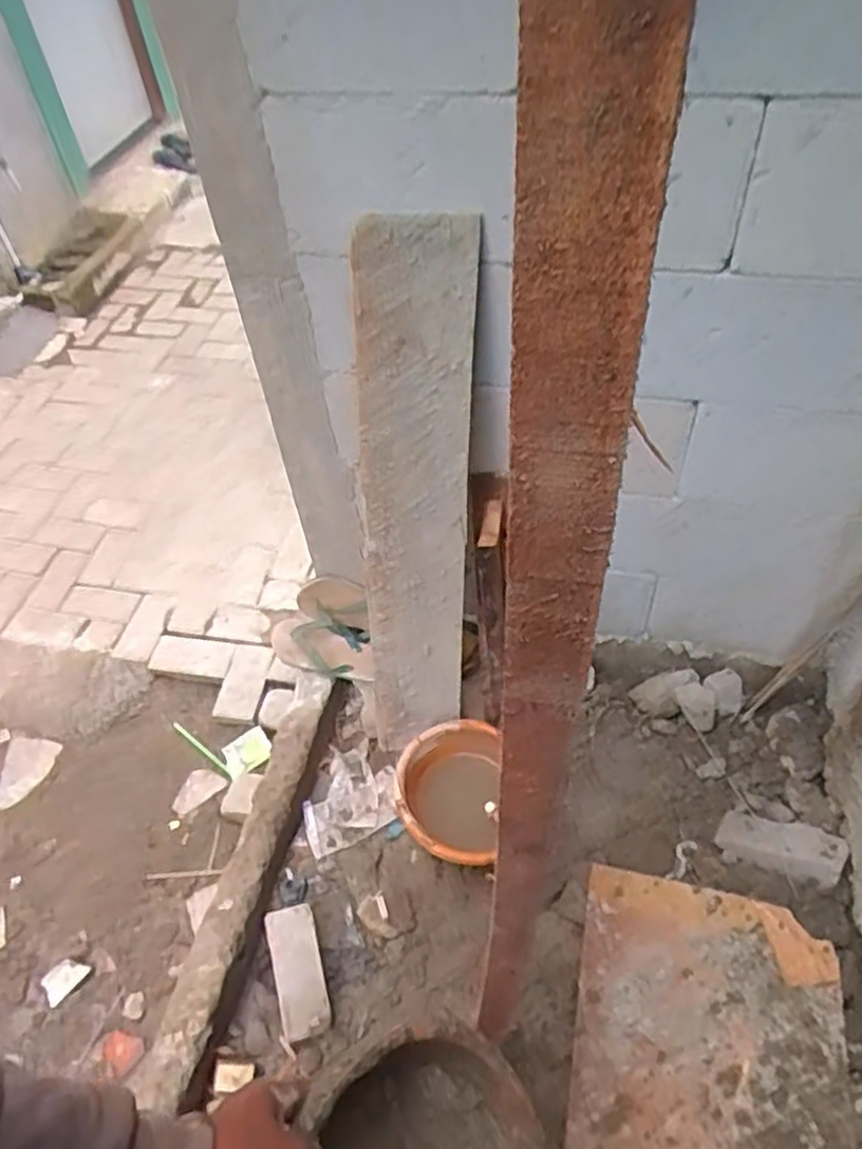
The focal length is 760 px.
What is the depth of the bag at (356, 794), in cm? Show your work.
Edges: (336, 750), (336, 852)
Actual span ≈ 20.8 cm
Span in pixels = 852 − 750 = 102 px
Distance from the camera = focal length × actual span / span in pixels = 760 × 20.8 / 102 = 155.0 cm
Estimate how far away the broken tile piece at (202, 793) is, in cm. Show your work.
Edges: (171, 810), (220, 775)
Actual span ≈ 14.1 cm
Span in pixels = √((220 − 171)² + (810 − 775)²) = 60 px
Distance from the camera = focal length × actual span / span in pixels = 760 × 14.1 / 60 = 178.6 cm
